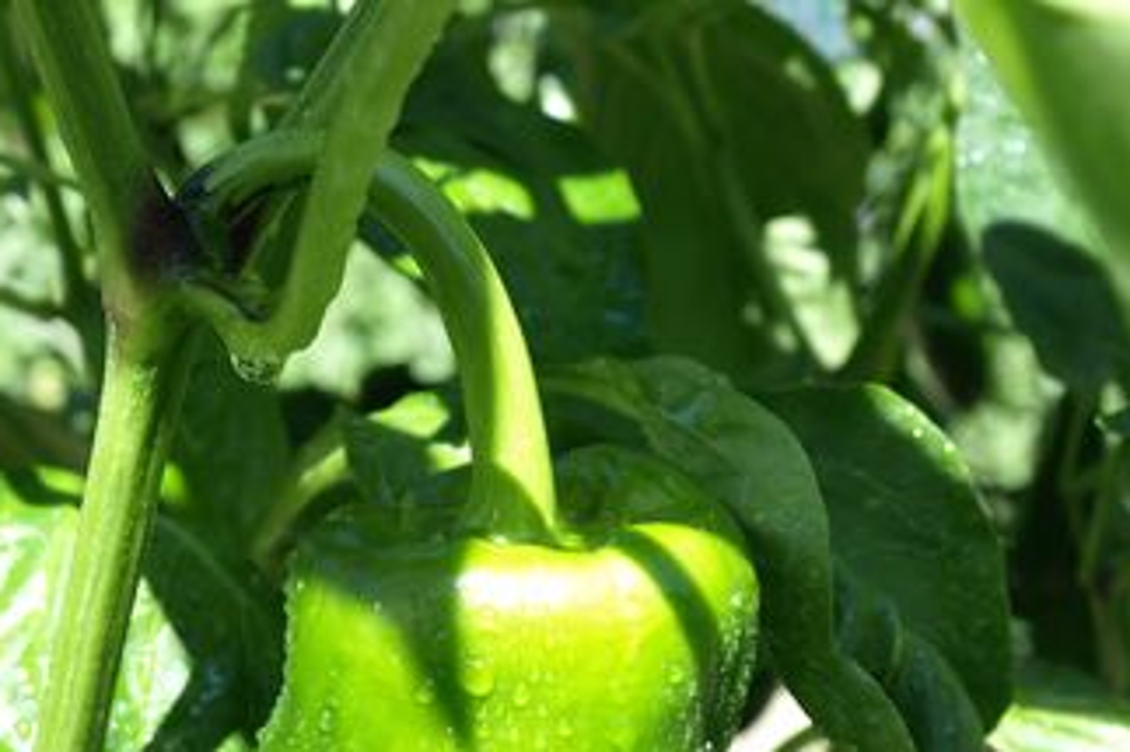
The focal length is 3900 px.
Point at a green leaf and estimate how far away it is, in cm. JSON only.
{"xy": [820, 652], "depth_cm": 56.9}
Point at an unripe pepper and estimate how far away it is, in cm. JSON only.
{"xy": [495, 680], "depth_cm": 53.1}
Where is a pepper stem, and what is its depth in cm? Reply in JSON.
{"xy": [460, 306], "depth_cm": 52.6}
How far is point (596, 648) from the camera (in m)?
0.53
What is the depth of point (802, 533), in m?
0.57
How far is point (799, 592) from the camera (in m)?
0.57
